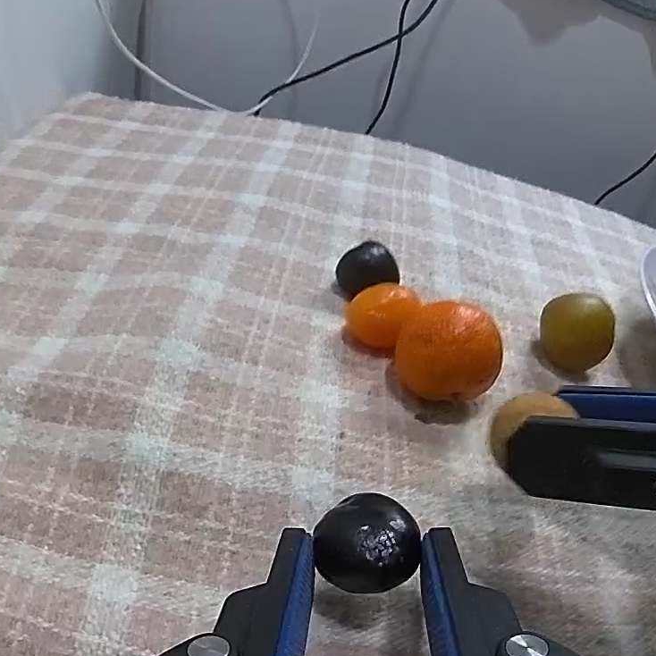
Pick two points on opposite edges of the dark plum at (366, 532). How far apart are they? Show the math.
Actual size ≈ 2.4 cm
Opposite edges: (366, 492), (366, 594)
Size in the image = 594 - 492 = 102 px
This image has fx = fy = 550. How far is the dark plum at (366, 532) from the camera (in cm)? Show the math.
Depth = focal length * actual size / size in the image = 550 * 2.4 / 102 = 12.9 cm
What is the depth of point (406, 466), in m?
0.168
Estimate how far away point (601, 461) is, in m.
0.107
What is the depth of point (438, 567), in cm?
10.6
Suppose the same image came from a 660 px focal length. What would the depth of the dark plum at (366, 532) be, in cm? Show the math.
Depth = focal length * actual size / size in the image = 660 * 2.4 / 102 = 15.5 cm
